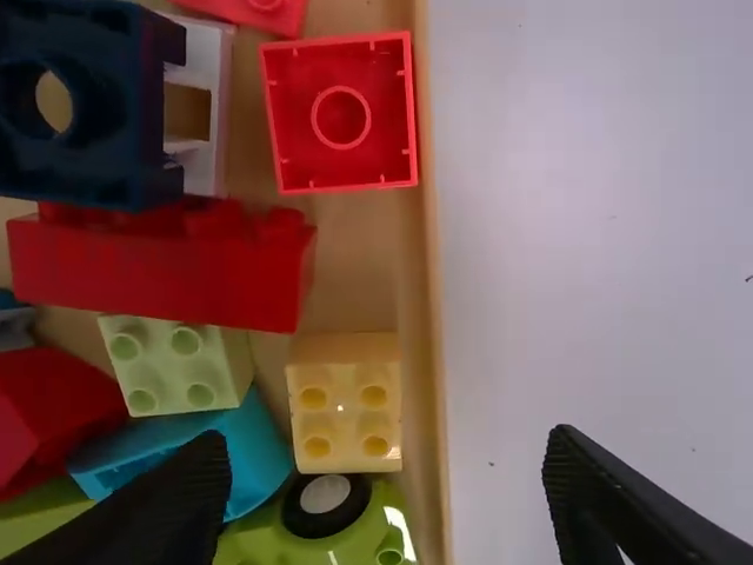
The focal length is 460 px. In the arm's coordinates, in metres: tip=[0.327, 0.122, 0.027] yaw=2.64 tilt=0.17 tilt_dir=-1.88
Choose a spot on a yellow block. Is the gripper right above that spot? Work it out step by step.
Yellow block: pixel (344, 406)
Going straight down, the gripper lands at: (392, 376)
Offset right in the image ≈ -0.014 m
Offset up in the image ≈ -0.010 m
Image right, in the arm's axes = (cos(yaw), sin(yaw)) = (cos(2.64), sin(2.64)) = (-0.877, 0.481)
Image up, in the arm's axes = (-sin(yaw), cos(yaw)) = (-0.481, -0.877)
Move = offset right × image right + offset up × image up = -0.014 × (-0.877, 0.481) + (-0.010) × (-0.481, -0.877) = (0.017, 0.002) m
New position = tip + move = (0.327, 0.122) + (0.017, 0.002) = (0.344, 0.124) m
Length of the move = √(0.017² + 0.002²) = 0.017 m
Lined up (within 0.02 m)? 0.017 < 0.02, so yes
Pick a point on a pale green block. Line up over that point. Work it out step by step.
Pale green block: pixel (177, 365)
Going straight down, the gripper lands at: (392, 376)
Offset right in the image ≈ -0.058 m
Offset up in the image ≈ 0.004 m
Image right, in the arm's axes = (cos(yaw), sin(yaw)) = (cos(2.64), sin(2.64)) = (-0.877, 0.481)
Image up, in the arm's axes = (-sin(yaw), cos(yaw)) = (-0.481, -0.877)
Move = offset right × image right + offset up × image up = -0.058 × (-0.877, 0.481) + 0.004 × (-0.481, -0.877) = (0.049, -0.031) m
New position = tip + move = (0.327, 0.122) + (0.049, -0.031) = (0.376, 0.091) m
Length of the move = √(0.049² + (-0.031)²) = 0.058 m
Lined up before the move (within 0.02 m)? 0.058 ≥ 0.02, so no
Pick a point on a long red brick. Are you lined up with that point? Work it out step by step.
Long red brick: pixel (159, 265)
Going straight down, the gripper lands at: (392, 376)
Offset right in the image ≈ -0.052 m
Offset up in the image ≈ 0.035 m
Image right, in the arm's axes = (cos(yaw), sin(yaw)) = (cos(2.64), sin(2.64)) = (-0.877, 0.481)
Image up, in the arm's axes = (-sin(yaw), cos(yaw)) = (-0.481, -0.877)
Move = offset right × image right + offset up × image up = -0.052 × (-0.877, 0.481) + 0.035 × (-0.481, -0.877) = (0.029, -0.056) m
New position = tip + move = (0.327, 0.122) + (0.029, -0.056) = (0.356, 0.066) m
Length of the move = √(0.029² + (-0.056)²) = 0.063 m
Lined up (within 0.02 m)? 0.063 ≥ 0.02, so no
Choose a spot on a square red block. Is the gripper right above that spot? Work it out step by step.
Square red block: pixel (341, 112)
Going straight down, the gripper lands at: (392, 376)
Offset right in the image ≈ -0.011 m
Offset up in the image ≈ 0.068 m
Image right, in the arm's axes = (cos(yaw), sin(yaw)) = (cos(2.64), sin(2.64)) = (-0.877, 0.481)
Image up, in the arm's axes = (-sin(yaw), cos(yaw)) = (-0.481, -0.877)
Move = offset right × image right + offset up × image up = -0.011 × (-0.877, 0.481) + 0.068 × (-0.481, -0.877) = (-0.023, -0.065) m
New position = tip + move = (0.327, 0.122) + (-0.023, -0.065) = (0.304, 0.057) m
Length of the move = √((-0.023)² + (-0.065)²) = 0.069 m
Lined up (within 0.02 m)? 0.069 ≥ 0.02, so no
